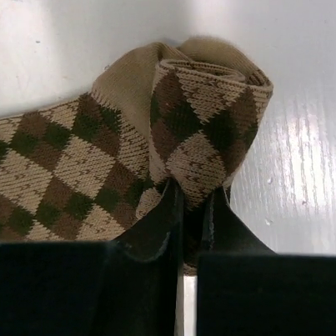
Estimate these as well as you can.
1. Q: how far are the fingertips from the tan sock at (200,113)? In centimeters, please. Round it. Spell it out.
Four centimetres.
